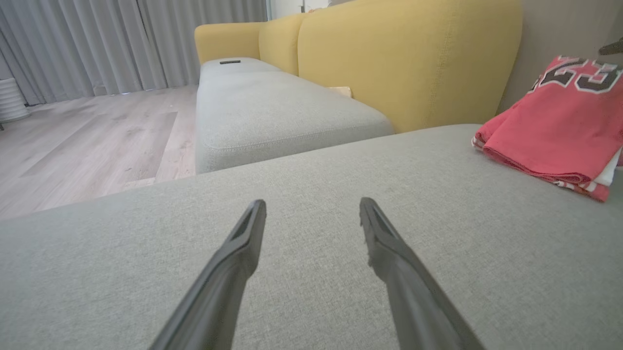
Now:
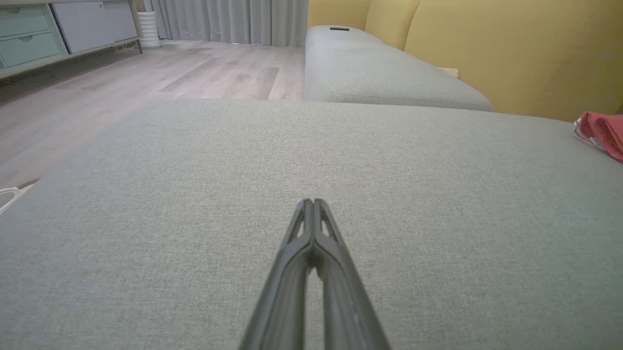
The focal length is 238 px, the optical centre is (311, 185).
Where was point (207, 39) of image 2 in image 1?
[90, 94]
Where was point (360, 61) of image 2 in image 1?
[244, 101]
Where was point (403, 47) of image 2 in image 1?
[297, 72]
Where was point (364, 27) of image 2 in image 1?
[258, 55]
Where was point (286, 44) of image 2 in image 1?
[185, 84]
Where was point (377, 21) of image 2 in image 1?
[268, 48]
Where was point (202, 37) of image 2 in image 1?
[84, 94]
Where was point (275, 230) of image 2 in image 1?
out of view
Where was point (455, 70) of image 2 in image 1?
[347, 88]
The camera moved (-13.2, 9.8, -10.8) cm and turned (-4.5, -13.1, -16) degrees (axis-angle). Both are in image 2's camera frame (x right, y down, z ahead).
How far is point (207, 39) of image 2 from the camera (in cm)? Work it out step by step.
Same point in image 1: (90, 94)
Lens distortion: too large to triangulate
Estimated depth: about 333.4 cm
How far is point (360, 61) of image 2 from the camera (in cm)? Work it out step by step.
Same point in image 1: (244, 101)
Lens distortion: small
Without the rotation = (244, 101) rotated by (4.5, 13.1, 16) degrees = (326, 74)
Parallax in x = 326 - 360 = -34 px
Pixels from centre = 326 - 311 = 15 px
Depth = (focal length * move right - pixels from centre * move ahead) / parallax = (238 * (-13.2) - 15 * (-10.8)) / (-34) = (-3141.6 - (-162)) / (-34) = -2979.6 / (-34) = 87.6 cm
